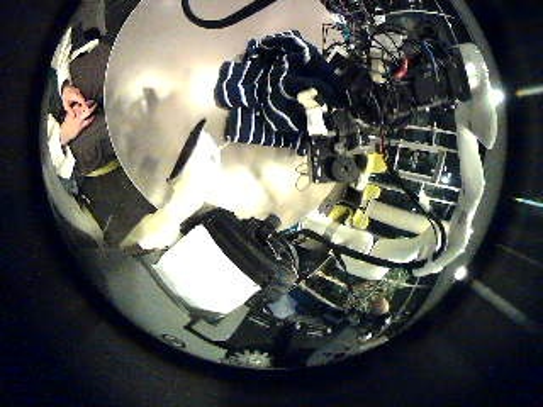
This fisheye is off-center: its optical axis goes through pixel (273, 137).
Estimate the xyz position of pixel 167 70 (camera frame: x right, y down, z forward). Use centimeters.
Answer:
(-16.5, -10.4, 14.6)

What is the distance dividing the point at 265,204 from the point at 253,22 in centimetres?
43.0

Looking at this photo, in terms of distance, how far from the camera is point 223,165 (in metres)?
0.225

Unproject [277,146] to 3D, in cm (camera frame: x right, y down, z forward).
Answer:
(0.9, 2.2, 29.8)

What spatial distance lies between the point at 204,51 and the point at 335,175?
27.6 centimetres

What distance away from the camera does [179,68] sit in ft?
0.516

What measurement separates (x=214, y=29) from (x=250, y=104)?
16.2cm

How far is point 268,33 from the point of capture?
246mm

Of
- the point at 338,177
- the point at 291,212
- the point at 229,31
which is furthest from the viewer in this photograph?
the point at 291,212

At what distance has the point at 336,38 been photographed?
0.443 metres

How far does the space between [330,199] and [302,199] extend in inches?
93.70

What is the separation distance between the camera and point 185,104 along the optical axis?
17.4cm

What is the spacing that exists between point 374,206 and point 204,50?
4.482 metres

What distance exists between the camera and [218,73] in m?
0.199

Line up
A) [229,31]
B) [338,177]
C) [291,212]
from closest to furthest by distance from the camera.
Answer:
[338,177], [229,31], [291,212]

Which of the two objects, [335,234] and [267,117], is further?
[335,234]

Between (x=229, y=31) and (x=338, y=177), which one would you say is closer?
(x=338, y=177)

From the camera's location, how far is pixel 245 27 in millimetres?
211

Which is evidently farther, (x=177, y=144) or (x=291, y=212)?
(x=291, y=212)

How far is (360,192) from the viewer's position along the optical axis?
8.836 feet

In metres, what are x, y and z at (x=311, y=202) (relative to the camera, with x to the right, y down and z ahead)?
(0.142, 0.245, 0.439)

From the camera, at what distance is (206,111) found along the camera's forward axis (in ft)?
0.645

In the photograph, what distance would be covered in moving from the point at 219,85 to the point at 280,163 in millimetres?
221
